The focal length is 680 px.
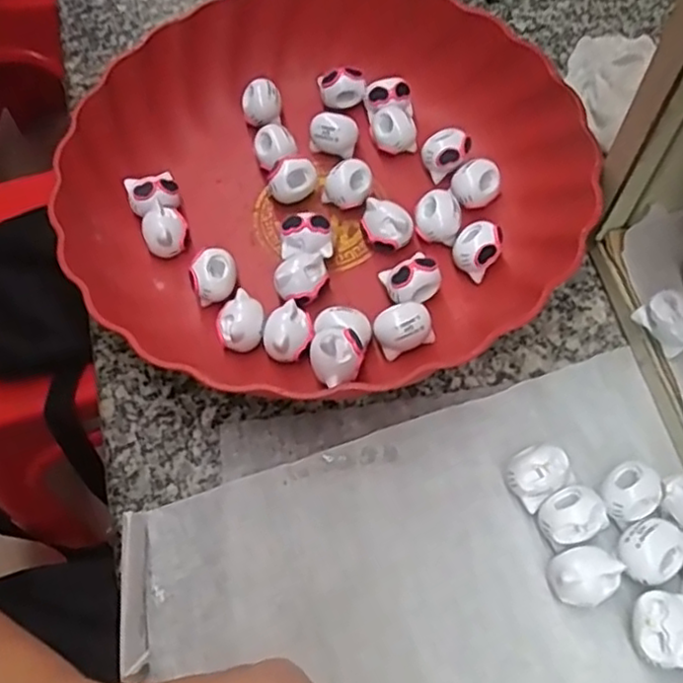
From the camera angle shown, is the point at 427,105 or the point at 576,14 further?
the point at 576,14

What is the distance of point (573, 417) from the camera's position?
1.001 ft

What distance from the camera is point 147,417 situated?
0.311m

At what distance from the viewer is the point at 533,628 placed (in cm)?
26.3

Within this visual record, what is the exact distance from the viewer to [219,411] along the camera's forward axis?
31.1 centimetres

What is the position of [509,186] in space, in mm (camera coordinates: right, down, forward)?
(89, -83, 365)

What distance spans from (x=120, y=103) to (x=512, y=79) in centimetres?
20.7

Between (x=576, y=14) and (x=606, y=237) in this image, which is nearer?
(x=606, y=237)

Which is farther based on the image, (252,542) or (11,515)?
(11,515)

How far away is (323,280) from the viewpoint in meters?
0.325

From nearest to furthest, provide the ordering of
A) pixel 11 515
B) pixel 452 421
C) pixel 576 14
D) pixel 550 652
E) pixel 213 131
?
1. pixel 550 652
2. pixel 452 421
3. pixel 213 131
4. pixel 576 14
5. pixel 11 515

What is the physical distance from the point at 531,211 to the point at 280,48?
0.177 meters

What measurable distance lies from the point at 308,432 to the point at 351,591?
0.231ft

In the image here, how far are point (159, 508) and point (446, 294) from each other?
16.8 cm

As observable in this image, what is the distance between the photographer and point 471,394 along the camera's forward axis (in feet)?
1.025

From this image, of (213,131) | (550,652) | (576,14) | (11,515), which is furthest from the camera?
(11,515)

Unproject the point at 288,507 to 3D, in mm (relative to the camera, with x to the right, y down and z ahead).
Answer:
(-22, 69, 281)

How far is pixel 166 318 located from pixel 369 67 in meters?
0.191

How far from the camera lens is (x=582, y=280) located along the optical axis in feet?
1.120

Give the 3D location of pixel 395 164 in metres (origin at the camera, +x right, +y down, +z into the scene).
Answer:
(0.030, -0.098, 0.380)

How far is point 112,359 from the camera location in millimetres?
325

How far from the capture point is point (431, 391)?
31.4 centimetres

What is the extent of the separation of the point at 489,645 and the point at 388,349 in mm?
127
